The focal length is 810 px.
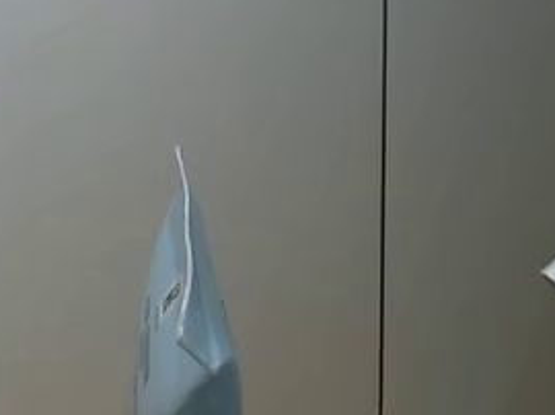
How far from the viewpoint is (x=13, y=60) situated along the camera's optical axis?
18.38 inches

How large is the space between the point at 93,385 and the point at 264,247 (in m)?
0.163

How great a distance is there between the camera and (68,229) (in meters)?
0.482

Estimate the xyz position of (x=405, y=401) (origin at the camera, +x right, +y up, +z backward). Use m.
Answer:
(0.105, -0.160, -0.673)

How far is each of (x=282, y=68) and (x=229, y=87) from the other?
0.050m

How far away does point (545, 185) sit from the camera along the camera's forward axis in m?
0.796

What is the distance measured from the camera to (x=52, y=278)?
18.60 inches

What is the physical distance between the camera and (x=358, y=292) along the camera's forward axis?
64.2cm

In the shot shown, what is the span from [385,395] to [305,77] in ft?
0.844

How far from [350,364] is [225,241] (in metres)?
0.153

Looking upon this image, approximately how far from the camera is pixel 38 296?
465mm

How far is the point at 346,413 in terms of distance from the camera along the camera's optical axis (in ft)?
2.064

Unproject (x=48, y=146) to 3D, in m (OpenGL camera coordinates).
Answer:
(-0.136, 0.037, -0.478)

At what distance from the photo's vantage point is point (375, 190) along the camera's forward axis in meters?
0.657

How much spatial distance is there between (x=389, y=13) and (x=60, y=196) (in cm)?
31.9

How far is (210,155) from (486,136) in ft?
0.951

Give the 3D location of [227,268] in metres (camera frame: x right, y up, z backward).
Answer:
(-0.035, -0.042, -0.561)

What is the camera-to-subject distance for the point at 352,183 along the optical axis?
64.1 cm
